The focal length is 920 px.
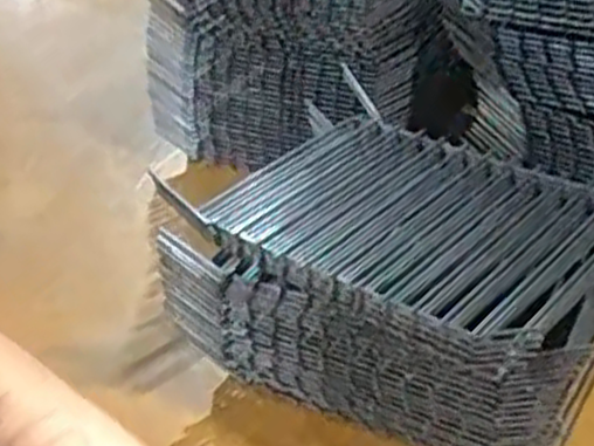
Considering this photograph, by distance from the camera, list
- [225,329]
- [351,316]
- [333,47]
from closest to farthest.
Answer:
[351,316], [225,329], [333,47]

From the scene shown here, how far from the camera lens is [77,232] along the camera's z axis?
937 millimetres

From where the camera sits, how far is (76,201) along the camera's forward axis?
982 millimetres

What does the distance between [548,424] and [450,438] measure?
0.247 ft

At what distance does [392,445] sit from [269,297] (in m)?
0.13

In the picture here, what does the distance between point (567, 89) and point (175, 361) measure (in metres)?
0.38

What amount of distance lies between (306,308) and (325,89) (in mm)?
347

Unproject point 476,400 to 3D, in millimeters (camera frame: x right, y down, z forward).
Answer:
(110, 109, 558)

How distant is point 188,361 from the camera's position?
0.74 metres

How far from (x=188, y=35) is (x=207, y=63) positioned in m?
0.04

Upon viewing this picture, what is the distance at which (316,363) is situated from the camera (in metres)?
0.63

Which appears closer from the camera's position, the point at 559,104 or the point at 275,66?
the point at 559,104

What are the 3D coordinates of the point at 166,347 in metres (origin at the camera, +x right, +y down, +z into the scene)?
(-0.106, 0.101, 0.751)

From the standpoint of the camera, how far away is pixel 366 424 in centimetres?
63.6

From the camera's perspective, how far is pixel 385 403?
61.3 cm

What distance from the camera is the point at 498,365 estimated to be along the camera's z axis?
1.689 feet

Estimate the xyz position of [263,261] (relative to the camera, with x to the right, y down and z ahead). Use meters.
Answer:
(-0.022, 0.026, 0.610)

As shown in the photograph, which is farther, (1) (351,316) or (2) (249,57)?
(2) (249,57)

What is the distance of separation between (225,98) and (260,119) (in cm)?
4.7

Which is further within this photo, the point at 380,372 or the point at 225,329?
the point at 225,329

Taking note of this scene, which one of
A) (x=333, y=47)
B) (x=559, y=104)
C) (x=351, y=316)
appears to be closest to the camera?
(x=351, y=316)

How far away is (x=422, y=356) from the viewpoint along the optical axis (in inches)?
22.05

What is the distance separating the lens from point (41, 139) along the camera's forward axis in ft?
3.66
